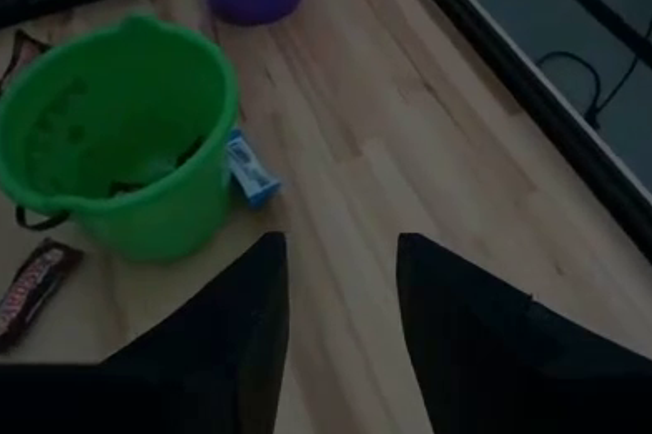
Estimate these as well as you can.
distance gripper fingertips→the green bucket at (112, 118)? No need to be exact.
Answer: 15 inches.
